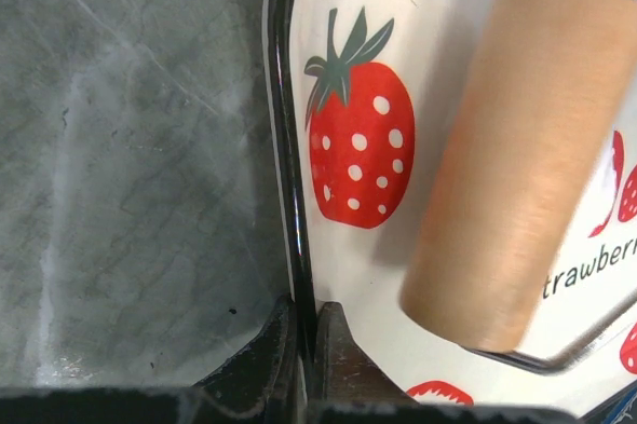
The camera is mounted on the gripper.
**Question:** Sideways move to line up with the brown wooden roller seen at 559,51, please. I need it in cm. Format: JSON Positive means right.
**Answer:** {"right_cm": 5.8}

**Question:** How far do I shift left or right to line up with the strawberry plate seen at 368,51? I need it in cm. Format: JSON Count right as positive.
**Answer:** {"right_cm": 1.5}

